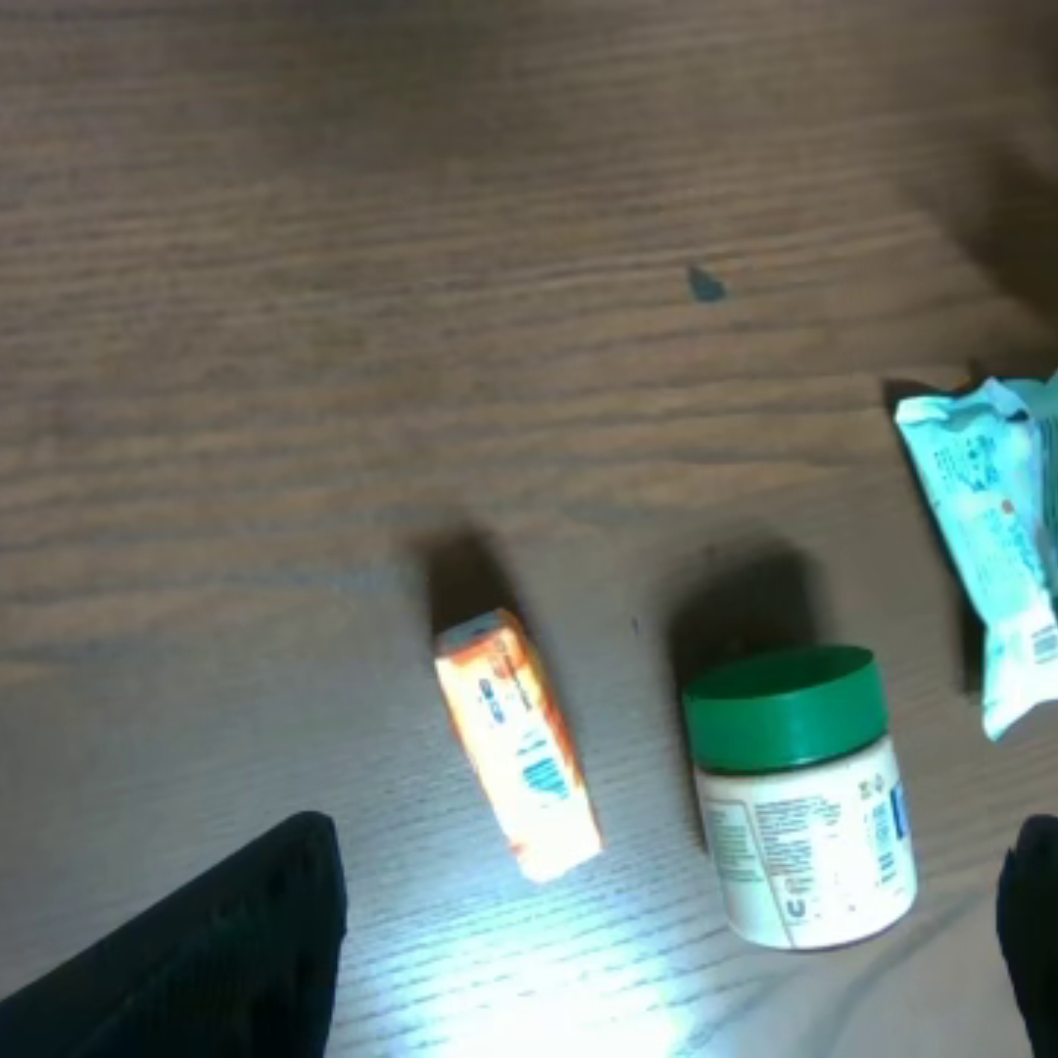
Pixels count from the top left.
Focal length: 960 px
The span of the jar along its longest direction is 9.3cm.
The jar has a width of 6.2cm.
The distance between the lens and the orange box is 27.6cm.
